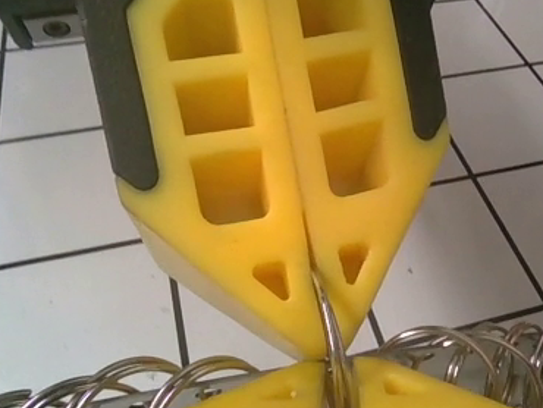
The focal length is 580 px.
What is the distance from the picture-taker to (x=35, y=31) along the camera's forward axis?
0.423 feet

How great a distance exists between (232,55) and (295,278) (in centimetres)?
3.4

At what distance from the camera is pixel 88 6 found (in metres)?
0.083

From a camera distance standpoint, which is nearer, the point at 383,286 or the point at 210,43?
the point at 210,43

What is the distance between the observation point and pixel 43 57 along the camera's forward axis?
0.451m

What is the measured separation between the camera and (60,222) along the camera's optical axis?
14.00 inches

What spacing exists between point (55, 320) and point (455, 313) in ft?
0.702

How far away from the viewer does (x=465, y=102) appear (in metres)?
0.422

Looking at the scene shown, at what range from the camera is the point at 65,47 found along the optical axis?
459 millimetres

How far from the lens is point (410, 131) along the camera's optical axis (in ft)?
0.293

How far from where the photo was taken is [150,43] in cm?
8.4

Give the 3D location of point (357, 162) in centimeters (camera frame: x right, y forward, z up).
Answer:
(1.4, 9.6, 0.7)

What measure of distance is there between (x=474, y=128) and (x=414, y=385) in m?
0.358

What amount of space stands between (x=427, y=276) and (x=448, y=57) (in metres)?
0.210

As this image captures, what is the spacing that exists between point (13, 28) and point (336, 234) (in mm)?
85

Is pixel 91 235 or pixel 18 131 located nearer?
pixel 91 235

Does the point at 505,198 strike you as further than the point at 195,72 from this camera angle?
Yes

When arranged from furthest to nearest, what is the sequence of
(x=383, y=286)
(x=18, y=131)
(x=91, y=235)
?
1. (x=18, y=131)
2. (x=91, y=235)
3. (x=383, y=286)

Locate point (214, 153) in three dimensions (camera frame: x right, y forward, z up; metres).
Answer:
(-0.008, 0.085, 0.007)

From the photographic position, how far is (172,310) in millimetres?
319

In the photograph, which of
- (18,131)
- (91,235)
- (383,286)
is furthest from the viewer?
(18,131)

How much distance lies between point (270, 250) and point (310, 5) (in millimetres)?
40

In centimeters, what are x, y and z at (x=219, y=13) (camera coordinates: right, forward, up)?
(-0.8, 8.8, 2.9)
